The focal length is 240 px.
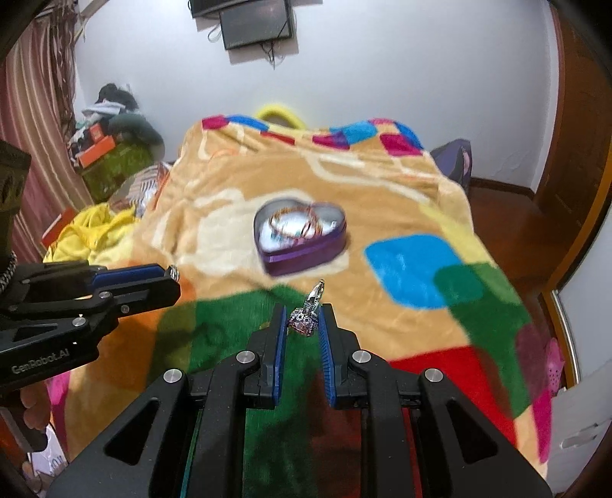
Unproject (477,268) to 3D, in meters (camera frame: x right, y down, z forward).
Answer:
(0.194, 0.016, 0.202)

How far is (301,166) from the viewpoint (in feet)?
1.18

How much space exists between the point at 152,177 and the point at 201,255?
0.95 meters

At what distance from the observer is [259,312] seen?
193 mm

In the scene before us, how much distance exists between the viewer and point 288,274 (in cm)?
22.5

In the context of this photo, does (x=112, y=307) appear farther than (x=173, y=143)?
No

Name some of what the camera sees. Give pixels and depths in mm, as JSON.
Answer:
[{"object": "purple heart-shaped tin", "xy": [306, 257], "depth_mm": 222}, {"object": "pink stone", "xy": [304, 321], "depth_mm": 118}]

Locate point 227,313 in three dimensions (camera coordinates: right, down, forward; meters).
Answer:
(-0.062, 0.052, 0.195)

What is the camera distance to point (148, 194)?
0.66 metres

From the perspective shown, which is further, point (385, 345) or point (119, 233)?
point (119, 233)

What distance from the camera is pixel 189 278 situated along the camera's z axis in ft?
0.75

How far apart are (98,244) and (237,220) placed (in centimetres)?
46.2

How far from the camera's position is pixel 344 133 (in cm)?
66.7

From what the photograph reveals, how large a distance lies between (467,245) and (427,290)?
10.9 cm

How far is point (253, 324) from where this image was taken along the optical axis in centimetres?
18.4

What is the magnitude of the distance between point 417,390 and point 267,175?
34.2 cm

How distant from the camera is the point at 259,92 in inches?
45.99

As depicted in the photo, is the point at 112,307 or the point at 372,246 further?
the point at 372,246
